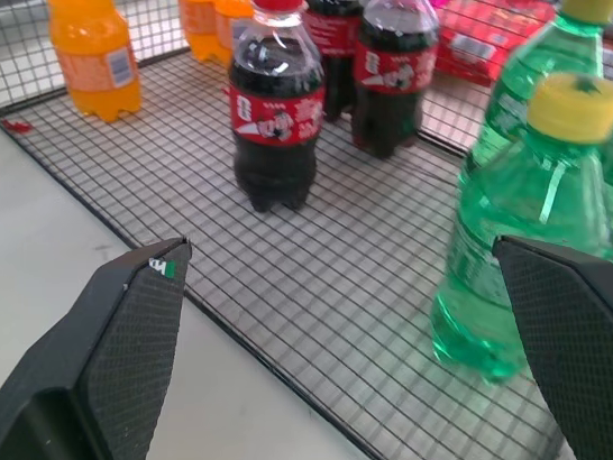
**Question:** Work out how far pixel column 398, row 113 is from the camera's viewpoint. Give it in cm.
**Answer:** 35.3

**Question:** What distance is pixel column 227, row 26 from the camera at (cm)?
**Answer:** 42.9

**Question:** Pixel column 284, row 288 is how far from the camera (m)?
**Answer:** 0.289

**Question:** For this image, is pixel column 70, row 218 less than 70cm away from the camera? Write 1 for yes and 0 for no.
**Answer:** 1

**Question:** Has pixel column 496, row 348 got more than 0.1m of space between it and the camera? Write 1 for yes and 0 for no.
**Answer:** 1

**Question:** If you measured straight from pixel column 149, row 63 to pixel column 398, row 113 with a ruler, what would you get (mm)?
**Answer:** 299

